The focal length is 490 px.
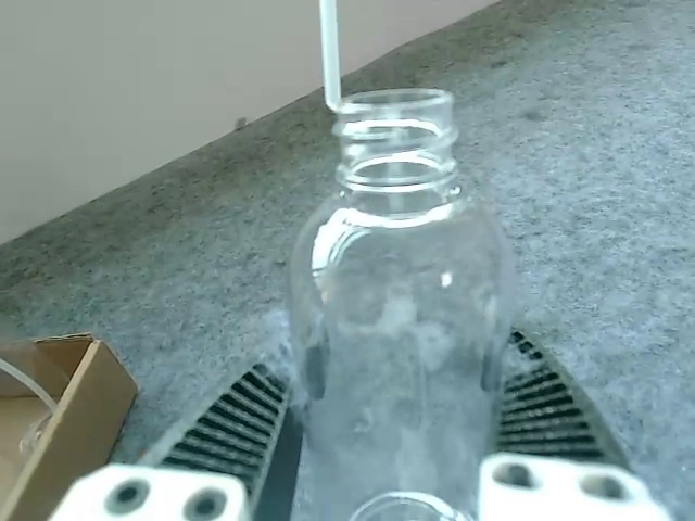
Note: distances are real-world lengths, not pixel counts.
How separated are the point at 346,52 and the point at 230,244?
280 millimetres

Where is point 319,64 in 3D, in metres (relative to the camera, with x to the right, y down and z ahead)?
(-0.028, -0.198, 0.502)

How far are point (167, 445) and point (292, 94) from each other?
1.490 feet

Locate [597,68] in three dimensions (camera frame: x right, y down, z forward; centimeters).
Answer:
(21.5, -16.3, 42.2)

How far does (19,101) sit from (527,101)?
1.299ft

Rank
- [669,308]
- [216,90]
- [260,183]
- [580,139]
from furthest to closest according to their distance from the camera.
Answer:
[216,90]
[260,183]
[580,139]
[669,308]

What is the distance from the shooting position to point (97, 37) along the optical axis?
37.8 cm

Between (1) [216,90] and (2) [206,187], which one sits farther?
(1) [216,90]

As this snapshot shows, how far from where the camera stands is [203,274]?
1.059 feet

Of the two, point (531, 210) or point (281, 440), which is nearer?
point (281, 440)

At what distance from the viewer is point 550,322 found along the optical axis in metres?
0.241

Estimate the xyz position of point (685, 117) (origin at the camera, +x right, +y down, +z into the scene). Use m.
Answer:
(0.238, -0.099, 0.345)

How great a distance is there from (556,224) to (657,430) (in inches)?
5.17

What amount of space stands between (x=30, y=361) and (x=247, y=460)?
21.3cm

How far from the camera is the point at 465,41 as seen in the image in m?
0.519

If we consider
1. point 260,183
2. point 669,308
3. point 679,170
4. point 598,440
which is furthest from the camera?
point 260,183

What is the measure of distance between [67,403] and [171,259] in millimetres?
148

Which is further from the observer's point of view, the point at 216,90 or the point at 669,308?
the point at 216,90

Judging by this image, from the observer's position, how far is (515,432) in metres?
0.092

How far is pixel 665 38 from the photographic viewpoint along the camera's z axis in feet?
1.446

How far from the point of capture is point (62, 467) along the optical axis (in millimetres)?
200

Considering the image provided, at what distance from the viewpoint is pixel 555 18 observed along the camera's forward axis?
0.521m

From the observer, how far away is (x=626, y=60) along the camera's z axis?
425 millimetres
